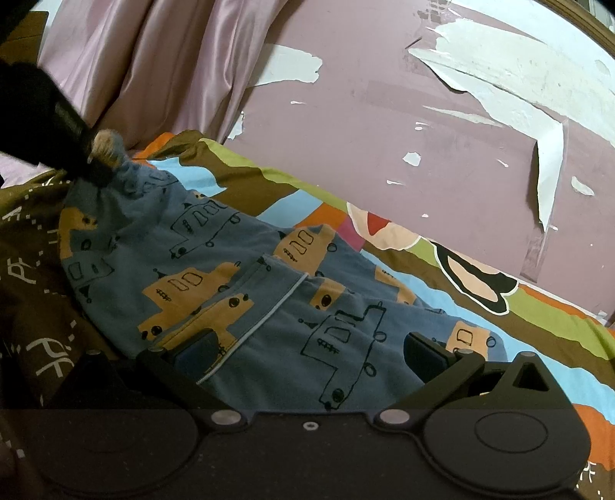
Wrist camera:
depth to the peeling mauve wall at [384, 135] (centimeters) ... 43.6
can see the patchwork bedspread ... Y.
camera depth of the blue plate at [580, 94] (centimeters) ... Blue plate not visible.
